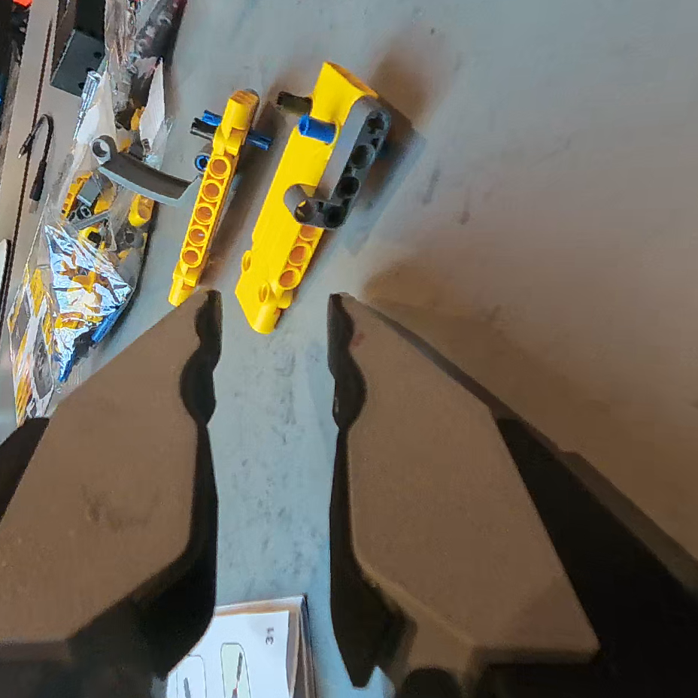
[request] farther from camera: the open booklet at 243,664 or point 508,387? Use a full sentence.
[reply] Checking the open booklet at 243,664 against point 508,387, the farther from the camera turns out to be the open booklet at 243,664.
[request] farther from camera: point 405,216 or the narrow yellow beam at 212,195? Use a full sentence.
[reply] Checking point 405,216 against the narrow yellow beam at 212,195, the farther from the camera turns out to be the narrow yellow beam at 212,195.
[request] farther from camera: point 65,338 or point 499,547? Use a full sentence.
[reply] Checking point 65,338 against point 499,547, the farther from the camera turns out to be point 65,338.
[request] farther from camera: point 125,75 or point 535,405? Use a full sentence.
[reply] Checking point 125,75 against point 535,405, the farther from the camera turns out to be point 125,75.
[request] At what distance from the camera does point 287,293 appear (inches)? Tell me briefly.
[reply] Looking through the camera, point 287,293 is about 6.9 inches away.
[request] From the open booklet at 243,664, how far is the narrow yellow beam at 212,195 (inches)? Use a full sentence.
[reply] The estimated distance from the narrow yellow beam at 212,195 to the open booklet at 243,664 is 5.5 inches.
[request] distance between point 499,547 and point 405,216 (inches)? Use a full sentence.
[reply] The real-world distance between point 499,547 and point 405,216 is approximately 3.6 inches.
